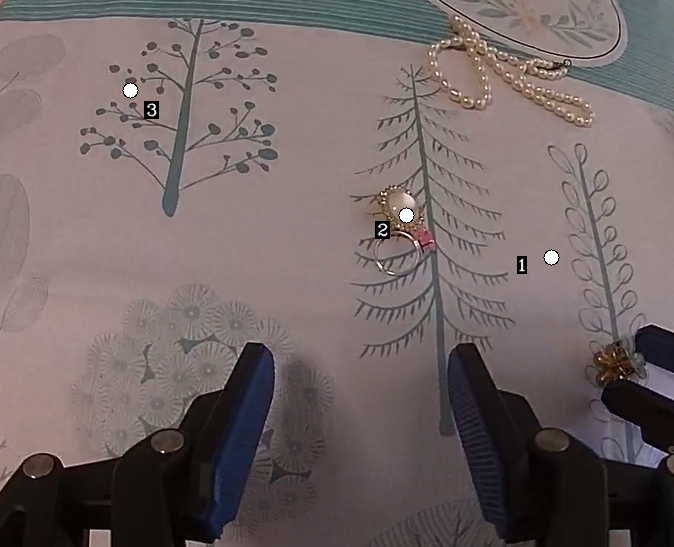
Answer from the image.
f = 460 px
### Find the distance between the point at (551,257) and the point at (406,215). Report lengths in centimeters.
6.8 cm.

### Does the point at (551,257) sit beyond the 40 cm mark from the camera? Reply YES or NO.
NO.

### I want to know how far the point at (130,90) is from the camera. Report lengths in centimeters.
17.4 cm.

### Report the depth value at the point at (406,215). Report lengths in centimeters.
16.9 cm.

